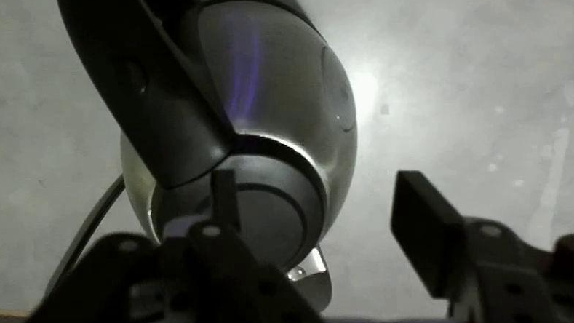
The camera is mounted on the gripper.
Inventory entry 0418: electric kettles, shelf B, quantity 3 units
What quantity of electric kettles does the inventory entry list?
The entry lists 3 units.
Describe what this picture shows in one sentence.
A silver and black kettle stands on a pale surface, seen from above with dark gripper fingers in the foreground.
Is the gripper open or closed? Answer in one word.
Open
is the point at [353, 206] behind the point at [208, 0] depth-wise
Yep.
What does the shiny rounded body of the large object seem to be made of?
Metal, probably stainless steel
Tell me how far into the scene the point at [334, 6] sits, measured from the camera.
43.2cm.
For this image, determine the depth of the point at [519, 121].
47.9cm.
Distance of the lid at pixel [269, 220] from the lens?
24.1cm.
